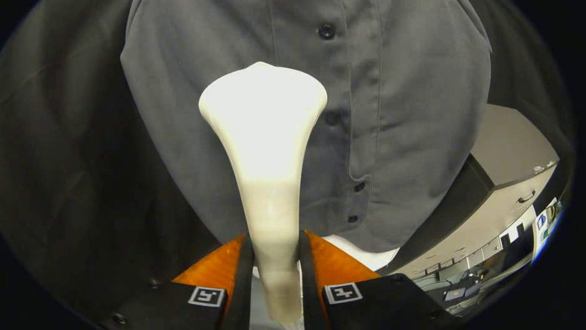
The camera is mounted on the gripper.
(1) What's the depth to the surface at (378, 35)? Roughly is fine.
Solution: 15cm
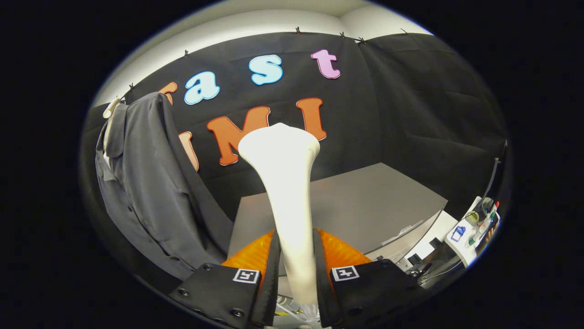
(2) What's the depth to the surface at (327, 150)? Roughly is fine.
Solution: 107cm
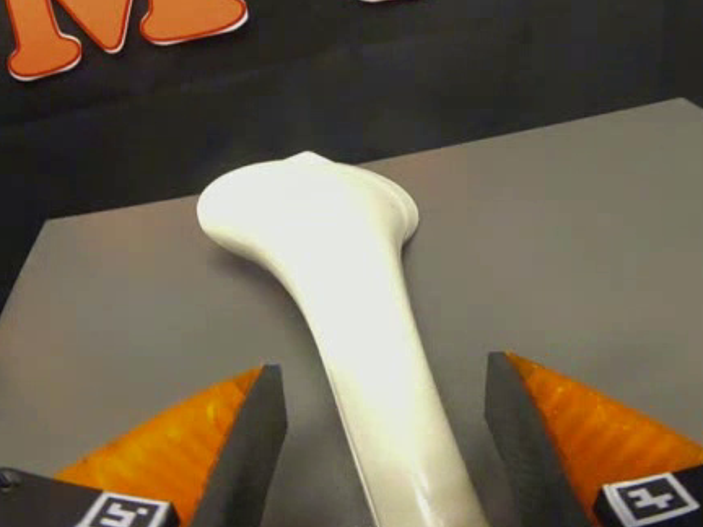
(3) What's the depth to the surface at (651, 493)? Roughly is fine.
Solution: 7cm
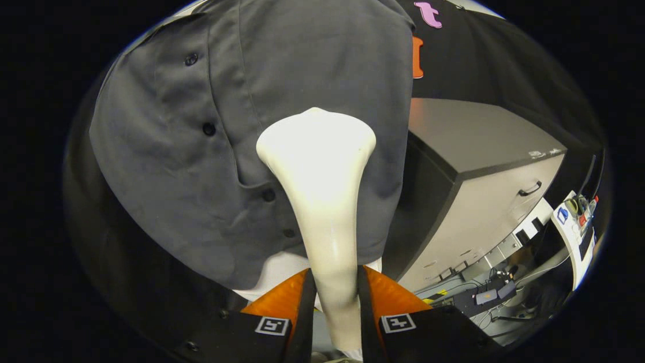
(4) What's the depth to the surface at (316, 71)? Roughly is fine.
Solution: 15cm
